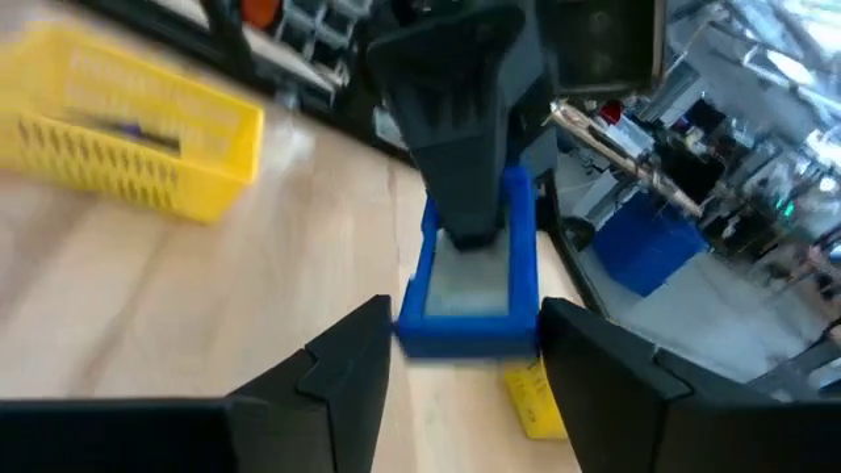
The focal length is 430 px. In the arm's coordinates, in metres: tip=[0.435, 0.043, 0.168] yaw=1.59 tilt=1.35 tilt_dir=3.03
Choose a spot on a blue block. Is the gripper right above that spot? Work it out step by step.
Blue block: at (494, 335)
Spot straight below the gripper: (464, 311)
Error right in the picture ≈ 0.002 m
Error up in the picture ≈ -0.014 m
Picture right, in the arm's axes = (cos(yaw), sin(yaw)) = (cos(1.59), sin(1.59)) = (-0.019, 1.000)
Picture up, in the arm's axes = (-sin(yaw), cos(yaw)) = (-1.000, -0.019)
Move = error right × picture right + error up × picture up = 0.002 × (-0.019, 1.000) + (-0.014) × (-1.000, -0.019) = (0.014, 0.002) m
Goal = tip + move = (0.435, 0.043) + (0.014, 0.002) = (0.449, 0.045) m
Distance to move = √(0.014² + 0.002²) = 0.014 m
Lined up (within 0.02 m)? 0.014 < 0.02, so yes
